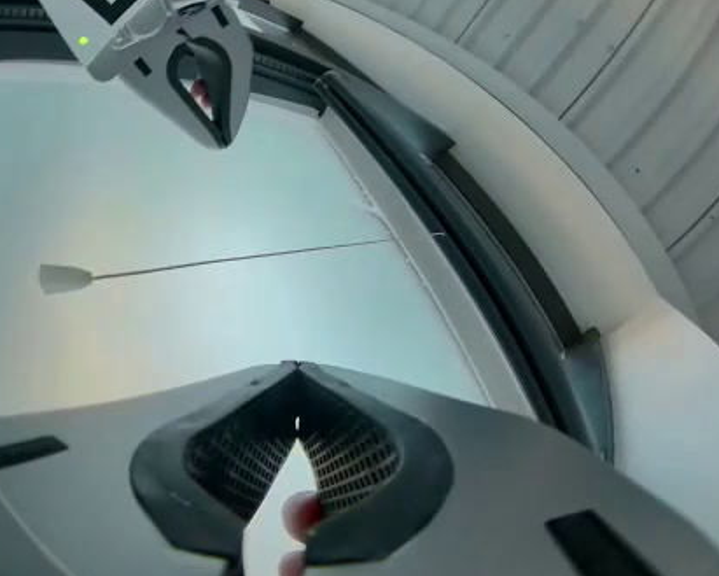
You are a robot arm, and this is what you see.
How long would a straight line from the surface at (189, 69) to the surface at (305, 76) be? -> 23.4 cm
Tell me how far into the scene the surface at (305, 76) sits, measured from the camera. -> 41.5 cm
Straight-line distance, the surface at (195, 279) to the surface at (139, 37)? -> 18.2 cm
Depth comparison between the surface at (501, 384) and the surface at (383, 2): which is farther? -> the surface at (383, 2)
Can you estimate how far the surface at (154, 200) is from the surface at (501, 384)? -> 48.0 cm
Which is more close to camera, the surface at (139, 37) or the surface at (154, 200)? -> the surface at (139, 37)
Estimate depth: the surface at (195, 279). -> 18.8 cm
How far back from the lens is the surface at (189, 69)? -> 27.0 cm
